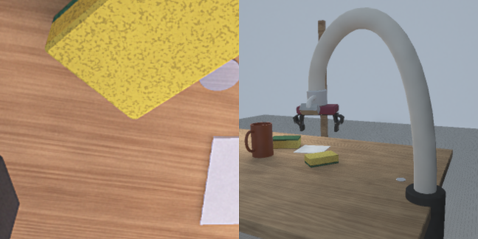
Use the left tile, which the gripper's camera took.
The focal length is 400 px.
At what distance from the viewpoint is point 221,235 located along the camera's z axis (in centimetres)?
35.5

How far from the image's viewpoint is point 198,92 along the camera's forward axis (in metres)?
0.24

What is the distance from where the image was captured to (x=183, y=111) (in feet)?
0.81

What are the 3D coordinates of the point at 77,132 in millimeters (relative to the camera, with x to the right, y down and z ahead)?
(-27, 9, 265)

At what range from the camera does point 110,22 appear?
0.566ft

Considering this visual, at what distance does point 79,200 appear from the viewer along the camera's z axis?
0.32 meters

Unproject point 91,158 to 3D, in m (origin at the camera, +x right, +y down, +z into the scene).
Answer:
(-0.019, 0.027, 0.283)

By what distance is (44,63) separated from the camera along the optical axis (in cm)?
22.5

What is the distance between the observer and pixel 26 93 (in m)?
0.24

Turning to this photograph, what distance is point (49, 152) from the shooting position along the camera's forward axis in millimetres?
280

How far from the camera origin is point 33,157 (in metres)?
0.28
